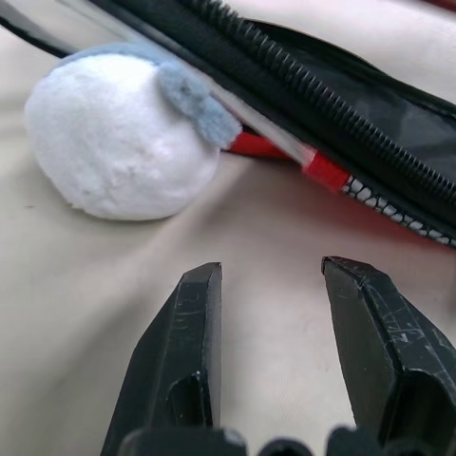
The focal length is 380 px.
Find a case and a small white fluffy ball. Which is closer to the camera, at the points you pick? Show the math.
Case: pixel (360, 142), depth ≈ 9.9 cm
Small white fluffy ball: pixel (123, 138), depth ≈ 12.4 cm
Depths: 9.9 < 12.4
Closer: case
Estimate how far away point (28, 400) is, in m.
0.12
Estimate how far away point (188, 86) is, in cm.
11.8
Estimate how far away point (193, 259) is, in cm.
15.5
